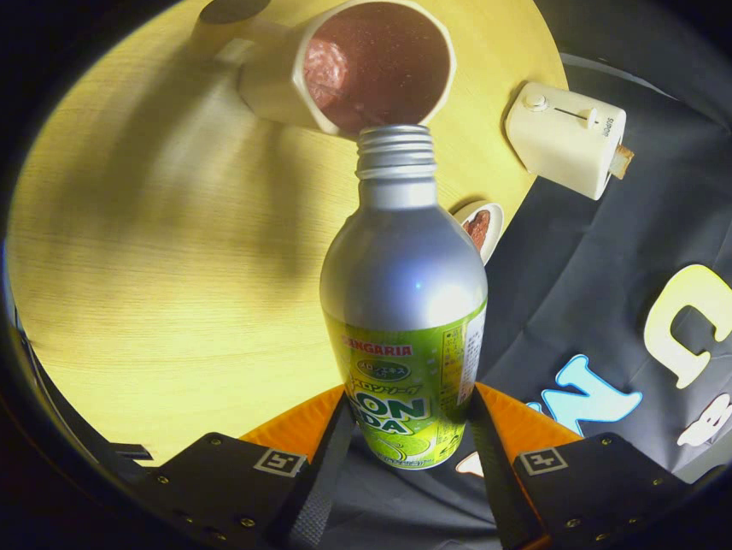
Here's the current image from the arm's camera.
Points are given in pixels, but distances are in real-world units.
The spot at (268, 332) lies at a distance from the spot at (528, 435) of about 31.3 centimetres.
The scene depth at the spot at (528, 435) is 7.6 centimetres.
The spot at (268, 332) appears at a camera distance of 33.0 centimetres.
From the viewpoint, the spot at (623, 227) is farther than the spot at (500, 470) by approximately 38.3 centimetres.
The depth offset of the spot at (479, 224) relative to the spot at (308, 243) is 16.8 centimetres.
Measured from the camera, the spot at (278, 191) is 23.4 centimetres away.
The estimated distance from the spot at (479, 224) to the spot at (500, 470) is 46.1 centimetres.
